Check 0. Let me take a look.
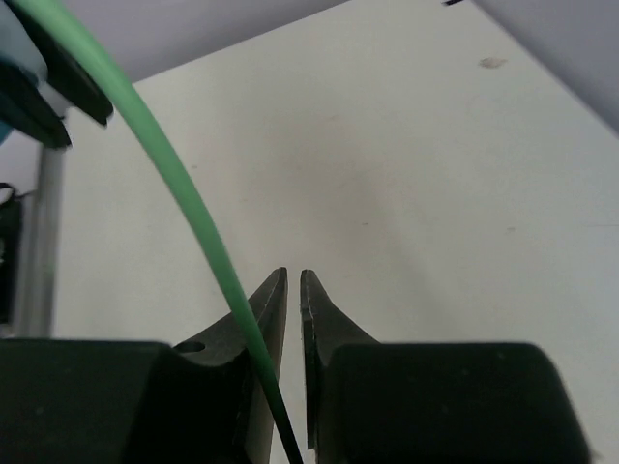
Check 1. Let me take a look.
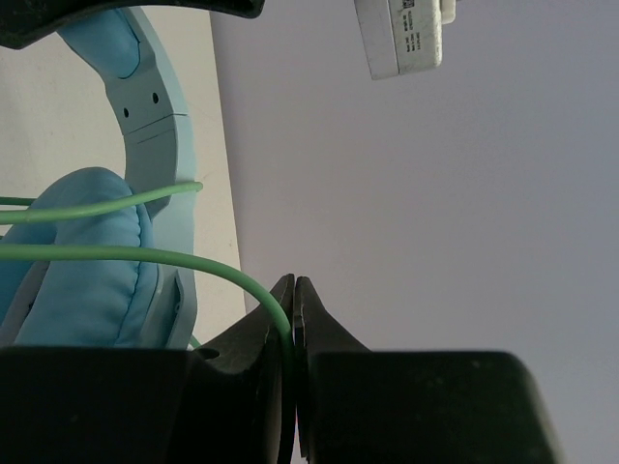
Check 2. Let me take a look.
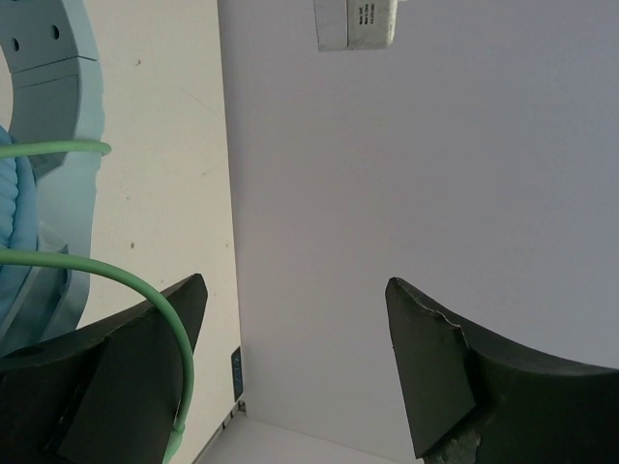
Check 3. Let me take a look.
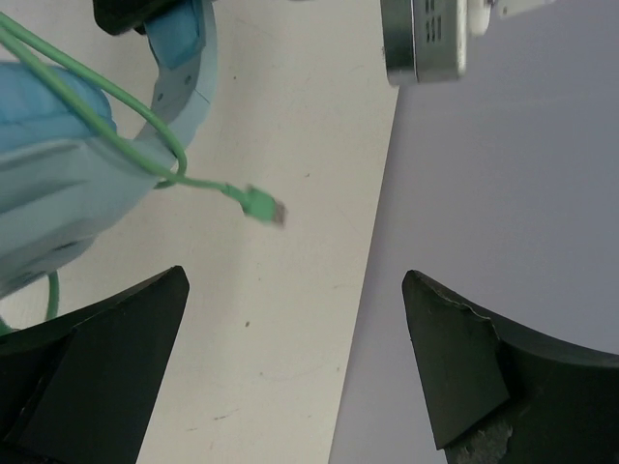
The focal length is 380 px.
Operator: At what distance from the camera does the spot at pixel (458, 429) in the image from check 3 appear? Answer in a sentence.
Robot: The camera is separated from the spot at pixel (458, 429) in the image from check 3 by 9.8 cm.
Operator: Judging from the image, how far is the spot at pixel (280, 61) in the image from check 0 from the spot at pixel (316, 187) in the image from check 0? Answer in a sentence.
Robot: The distance separating the spot at pixel (280, 61) in the image from check 0 and the spot at pixel (316, 187) in the image from check 0 is roughly 26.7 cm.
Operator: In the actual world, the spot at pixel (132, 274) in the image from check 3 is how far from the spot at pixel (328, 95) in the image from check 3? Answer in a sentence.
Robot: The Euclidean distance from the spot at pixel (132, 274) in the image from check 3 to the spot at pixel (328, 95) in the image from check 3 measures 34.3 cm.
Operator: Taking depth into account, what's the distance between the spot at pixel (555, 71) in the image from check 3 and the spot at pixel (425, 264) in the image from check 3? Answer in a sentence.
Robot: A string stretched from the spot at pixel (555, 71) in the image from check 3 to the spot at pixel (425, 264) in the image from check 3 would measure 30.6 cm.
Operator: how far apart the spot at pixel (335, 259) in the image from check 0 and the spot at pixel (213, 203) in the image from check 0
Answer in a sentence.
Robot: The real-world distance between the spot at pixel (335, 259) in the image from check 0 and the spot at pixel (213, 203) in the image from check 0 is approximately 18.4 cm.
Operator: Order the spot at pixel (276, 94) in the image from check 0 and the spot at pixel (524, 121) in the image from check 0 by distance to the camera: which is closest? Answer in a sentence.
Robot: In the depth comparison of the spot at pixel (276, 94) in the image from check 0 and the spot at pixel (524, 121) in the image from check 0, the closer one is the spot at pixel (524, 121) in the image from check 0.
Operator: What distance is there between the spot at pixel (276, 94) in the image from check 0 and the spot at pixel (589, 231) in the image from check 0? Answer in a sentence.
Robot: As the crow flies, the spot at pixel (276, 94) in the image from check 0 to the spot at pixel (589, 231) in the image from check 0 is 44.2 cm.
